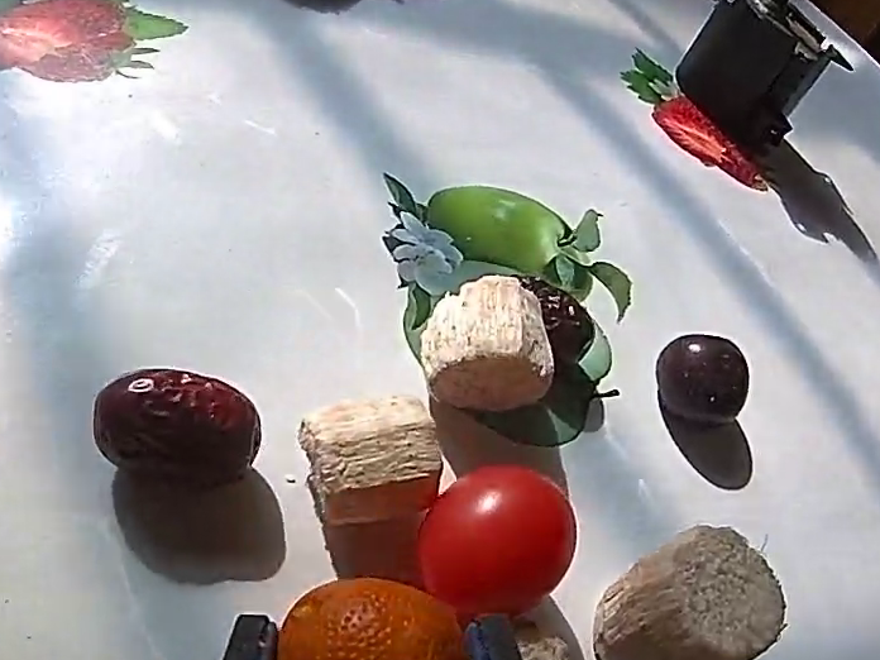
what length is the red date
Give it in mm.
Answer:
Approximately 32 mm.
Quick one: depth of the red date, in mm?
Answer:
The camera is 134 mm from the red date.
